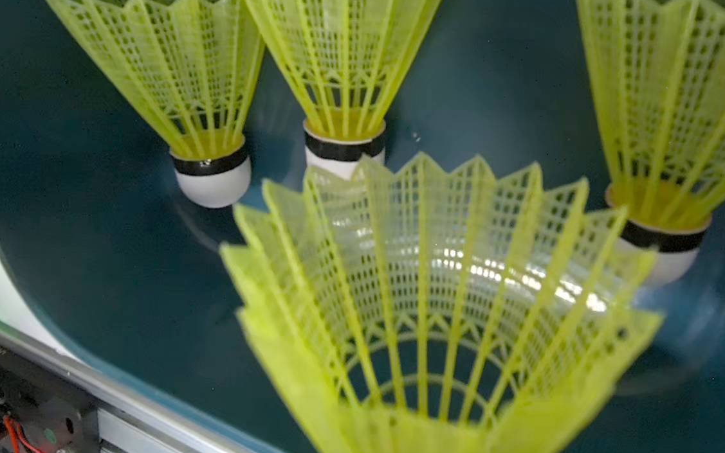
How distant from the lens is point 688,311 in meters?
0.12

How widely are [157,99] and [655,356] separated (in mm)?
179

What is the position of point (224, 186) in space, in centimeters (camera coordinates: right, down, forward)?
(-5.1, -1.5, 17.1)

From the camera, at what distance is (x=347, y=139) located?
0.14 meters

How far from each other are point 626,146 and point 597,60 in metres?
0.02

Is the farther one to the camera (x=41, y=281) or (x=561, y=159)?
(x=41, y=281)

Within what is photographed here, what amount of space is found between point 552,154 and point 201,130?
0.395ft

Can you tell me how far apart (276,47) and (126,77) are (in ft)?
0.17

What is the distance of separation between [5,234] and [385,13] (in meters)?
0.13

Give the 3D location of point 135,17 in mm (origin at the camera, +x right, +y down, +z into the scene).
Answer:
(-64, -56, 129)

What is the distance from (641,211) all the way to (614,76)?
0.03 m

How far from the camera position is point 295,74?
0.423ft

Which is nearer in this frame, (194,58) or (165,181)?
(194,58)

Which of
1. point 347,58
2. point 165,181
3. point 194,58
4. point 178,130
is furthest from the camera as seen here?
point 165,181

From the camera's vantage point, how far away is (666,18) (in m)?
0.08

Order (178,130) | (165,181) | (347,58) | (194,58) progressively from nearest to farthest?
(347,58), (194,58), (178,130), (165,181)

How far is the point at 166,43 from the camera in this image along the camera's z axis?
13.6cm

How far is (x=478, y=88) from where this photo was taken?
0.14 m

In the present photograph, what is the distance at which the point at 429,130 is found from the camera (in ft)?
0.48

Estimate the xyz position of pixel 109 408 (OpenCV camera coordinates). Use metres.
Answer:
(-0.147, 0.100, 0.280)

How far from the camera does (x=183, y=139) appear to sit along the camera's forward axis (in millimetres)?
160

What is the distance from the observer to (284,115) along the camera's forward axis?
0.17m

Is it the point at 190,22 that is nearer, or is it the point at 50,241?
the point at 190,22
